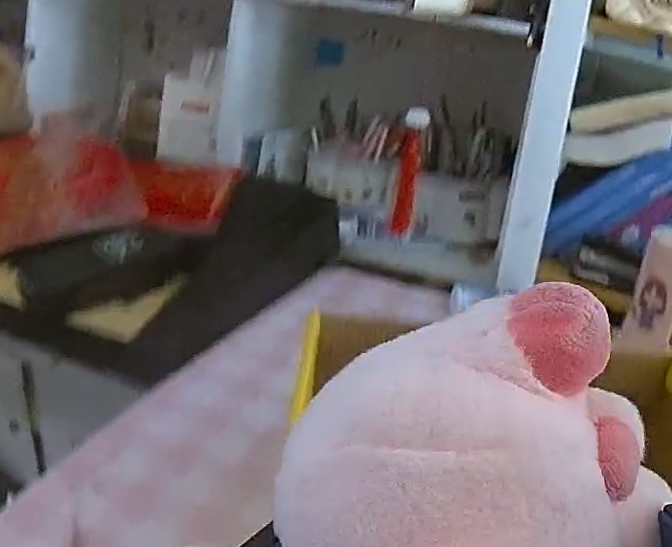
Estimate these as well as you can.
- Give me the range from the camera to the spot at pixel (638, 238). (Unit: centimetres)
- 76.7 centimetres
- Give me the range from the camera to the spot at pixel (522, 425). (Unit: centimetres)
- 11.4 centimetres
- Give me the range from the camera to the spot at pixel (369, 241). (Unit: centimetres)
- 89.7 centimetres
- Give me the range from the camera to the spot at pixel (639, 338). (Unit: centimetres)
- 53.7 centimetres
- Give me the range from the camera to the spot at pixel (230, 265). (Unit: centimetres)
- 70.8 centimetres
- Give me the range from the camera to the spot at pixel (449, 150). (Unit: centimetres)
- 95.1 centimetres
